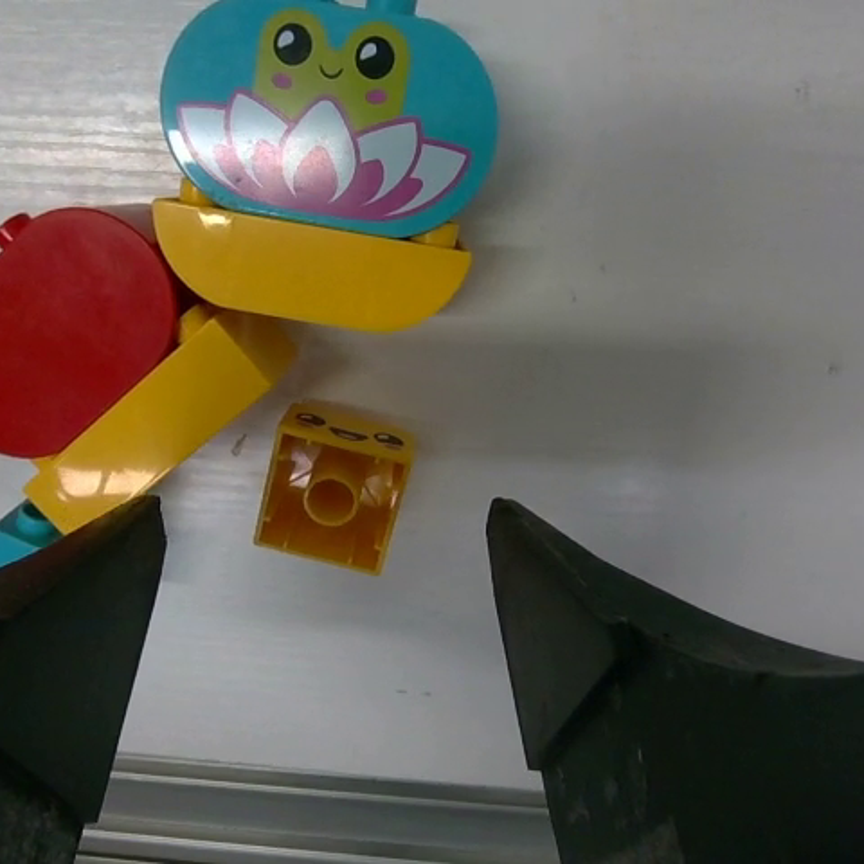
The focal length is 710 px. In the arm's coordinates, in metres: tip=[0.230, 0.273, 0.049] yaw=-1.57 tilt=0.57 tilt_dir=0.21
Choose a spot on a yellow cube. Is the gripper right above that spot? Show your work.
Yellow cube: pixel (335, 486)
Where the gripper would land: (336, 485)
Offset right in the image: about -0.001 m
Offset up in the image: about -0.002 m
Image right, in the arm's axes = (cos(yaw), sin(yaw)) = (cos(-1.57), sin(-1.57)) = (0.001, -1.000)
Image up, in the arm's axes = (-sin(yaw), cos(yaw)) = (1.000, 0.001)
Move = offset right * image right + offset up * image up = -0.001 * (0.001, -1.000) + (-0.002) * (1.000, 0.001) = (-0.002, 0.001) m
Target = tip + move = (0.230, 0.273) + (-0.002, 0.001) = (0.228, 0.274) m
Distance to move = sqrt((-0.002)^2 + 0.001^2) = 0.002 m
Lined up (within 0.02 m)? 0.002 < 0.02, so yes
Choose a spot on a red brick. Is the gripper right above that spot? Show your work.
Red brick: pixel (54, 342)
Where the gripper would land: (336, 485)
Offset right in the image: about -0.058 m
Offset up in the image: about 0.035 m
Image right, in the arm's axes = (cos(yaw), sin(yaw)) = (cos(-1.57), sin(-1.57)) = (0.001, -1.000)
Image up, in the arm's axes = (-sin(yaw), cos(yaw)) = (1.000, 0.001)
Move = offset right * image right + offset up * image up = -0.058 * (0.001, -1.000) + 0.035 * (1.000, 0.001) = (0.035, 0.058) m
Target = tip + move = (0.230, 0.273) + (0.035, 0.058) = (0.265, 0.331) m
Distance to move = sqrt(0.035^2 + 0.058^2) = 0.068 m
Lined up (within 0.02 m)? 0.068 >= 0.02, so no
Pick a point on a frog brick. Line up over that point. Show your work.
Frog brick: pixel (324, 107)
Where the gripper would land: (336, 485)
Offset right in the image: about 0.000 m
Offset up in the image: about 0.080 m
Image right, in the arm's axes = (cos(yaw), sin(yaw)) = (cos(-1.57), sin(-1.57)) = (0.001, -1.000)
Image up, in the arm's axes = (-sin(yaw), cos(yaw)) = (1.000, 0.001)
Move = offset right * image right + offset up * image up = 0.000 * (0.001, -1.000) + 0.080 * (1.000, 0.001) = (0.080, 0.000) m
Target = tip + move = (0.230, 0.273) + (0.080, 0.000) = (0.310, 0.273) m
Distance to move = sqrt(0.080^2 + 0.000^2) = 0.080 m
Lined up before the move (within 0.02 m)? 0.080 >= 0.02, so no
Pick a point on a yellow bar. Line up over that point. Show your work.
Yellow bar: pixel (144, 432)
Where the gripper would land: (336, 485)
Offset right in the image: about -0.040 m
Offset up in the image: about 0.015 m
Image right, in the arm's axes = (cos(yaw), sin(yaw)) = (cos(-1.57), sin(-1.57)) = (0.001, -1.000)
Image up, in the arm's axes = (-sin(yaw), cos(yaw)) = (1.000, 0.001)
Move = offset right * image right + offset up * image up = -0.040 * (0.001, -1.000) + 0.015 * (1.000, 0.001) = (0.015, 0.040) m
Target = tip + move = (0.230, 0.273) + (0.015, 0.040) = (0.245, 0.313) m
Distance to move = sqrt(0.015^2 + 0.040^2) = 0.043 m
Lined up before the move (within 0.02 m)? 0.043 >= 0.02, so no
